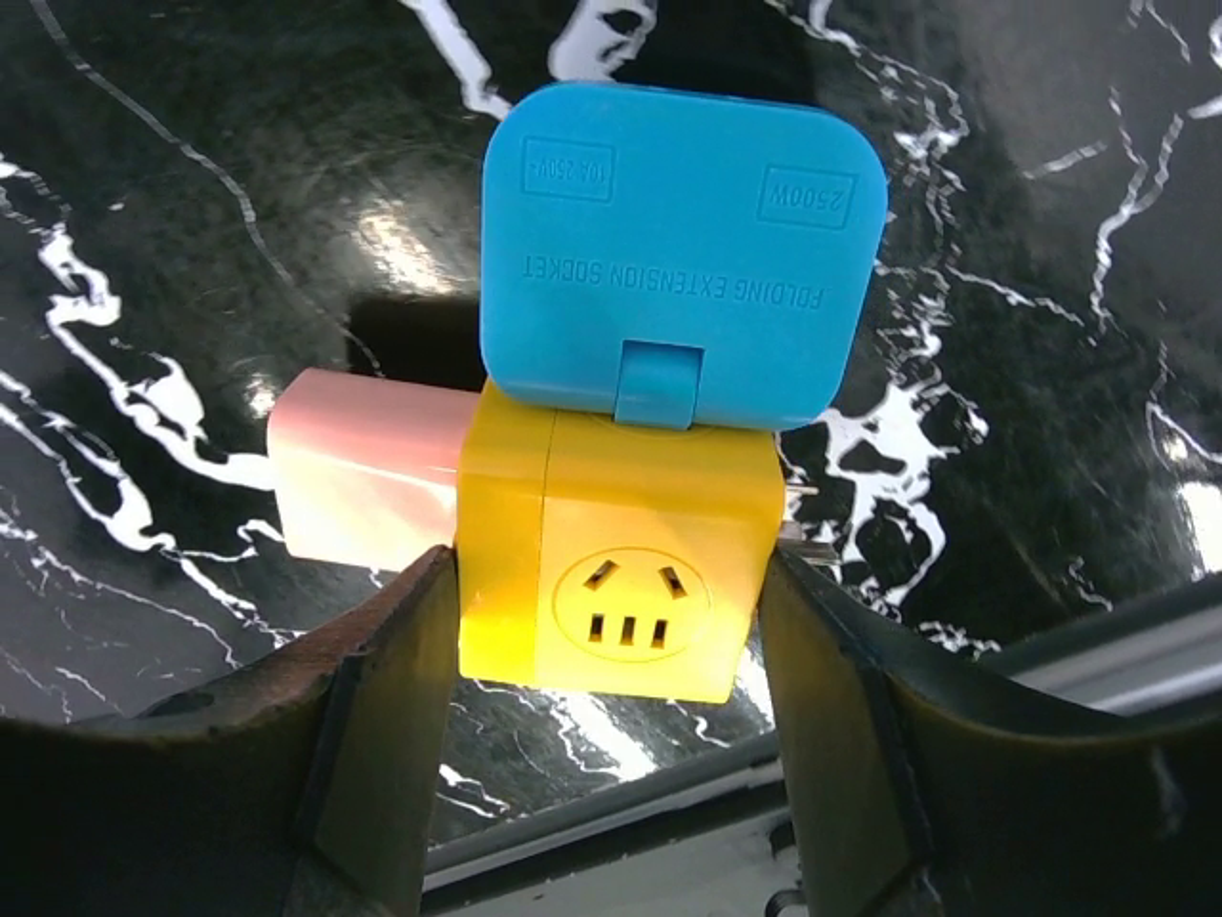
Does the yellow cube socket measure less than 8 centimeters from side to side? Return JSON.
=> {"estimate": true}
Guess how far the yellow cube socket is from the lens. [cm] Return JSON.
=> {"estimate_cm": 13.5}
